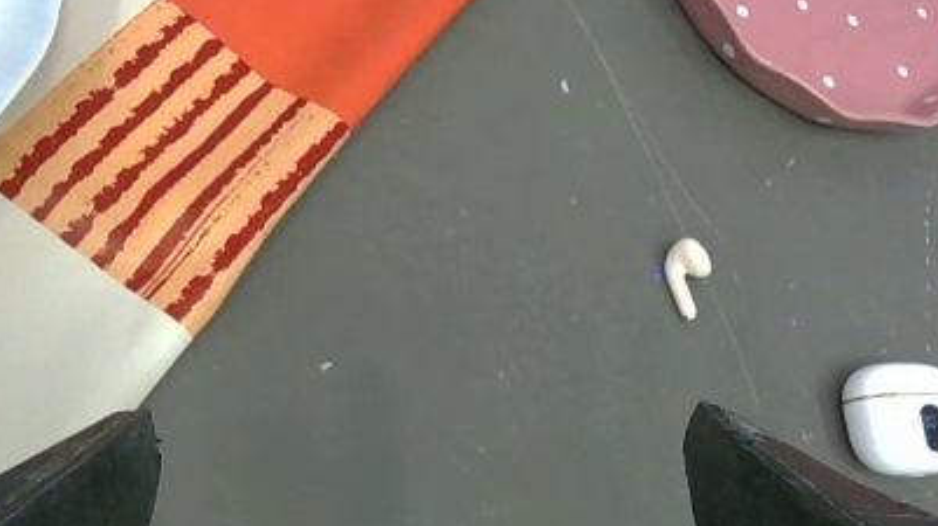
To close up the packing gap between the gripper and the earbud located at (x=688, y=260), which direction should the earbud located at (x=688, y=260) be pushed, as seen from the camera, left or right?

left

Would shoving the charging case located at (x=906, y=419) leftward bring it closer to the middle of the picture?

yes

